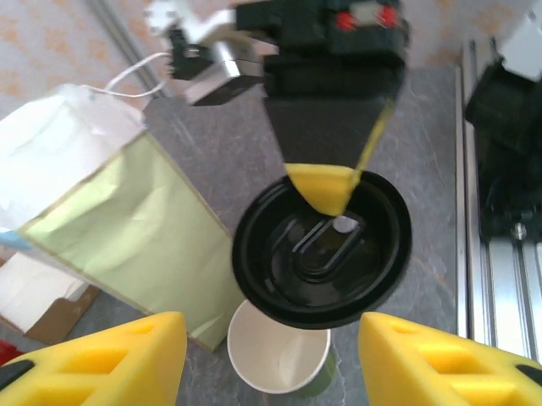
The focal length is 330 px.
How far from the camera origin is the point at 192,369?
392mm

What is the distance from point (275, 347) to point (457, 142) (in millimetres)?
372

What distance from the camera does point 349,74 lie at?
15.0cm

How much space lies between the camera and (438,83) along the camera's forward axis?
0.56 metres

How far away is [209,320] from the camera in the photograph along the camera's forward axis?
35.8 centimetres

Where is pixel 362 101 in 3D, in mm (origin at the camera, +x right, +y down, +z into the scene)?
(42, -45, 147)

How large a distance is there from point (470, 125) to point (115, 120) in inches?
18.54

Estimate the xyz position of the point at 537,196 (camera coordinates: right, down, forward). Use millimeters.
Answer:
(299, -8, 365)

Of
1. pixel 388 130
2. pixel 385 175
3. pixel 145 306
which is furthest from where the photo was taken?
pixel 388 130

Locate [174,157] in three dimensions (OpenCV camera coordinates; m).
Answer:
(-0.188, -0.093, 0.674)

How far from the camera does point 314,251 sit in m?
0.18

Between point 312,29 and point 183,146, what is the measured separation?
596mm

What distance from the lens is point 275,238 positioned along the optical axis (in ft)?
0.63

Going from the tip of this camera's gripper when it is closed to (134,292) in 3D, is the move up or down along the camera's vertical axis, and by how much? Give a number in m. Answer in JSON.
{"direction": "down", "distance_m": 0.040}

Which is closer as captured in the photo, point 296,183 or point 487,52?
point 296,183

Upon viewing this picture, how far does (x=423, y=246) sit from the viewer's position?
0.39 meters

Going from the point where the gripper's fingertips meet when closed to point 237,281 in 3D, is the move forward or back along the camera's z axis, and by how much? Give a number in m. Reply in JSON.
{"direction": "forward", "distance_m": 0.073}

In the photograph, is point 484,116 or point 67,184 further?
point 484,116

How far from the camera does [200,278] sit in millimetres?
321

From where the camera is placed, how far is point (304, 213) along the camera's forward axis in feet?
0.64

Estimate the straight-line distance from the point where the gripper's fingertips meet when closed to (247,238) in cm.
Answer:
8.8

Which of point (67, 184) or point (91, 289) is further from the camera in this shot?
point (91, 289)

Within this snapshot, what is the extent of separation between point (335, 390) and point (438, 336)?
303mm

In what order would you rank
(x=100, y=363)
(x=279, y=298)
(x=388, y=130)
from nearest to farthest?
1. (x=100, y=363)
2. (x=279, y=298)
3. (x=388, y=130)

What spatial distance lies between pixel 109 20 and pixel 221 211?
0.56m

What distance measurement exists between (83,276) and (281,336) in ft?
0.70

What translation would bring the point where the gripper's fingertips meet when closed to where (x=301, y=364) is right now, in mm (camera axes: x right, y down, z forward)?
(35, 136, 258)
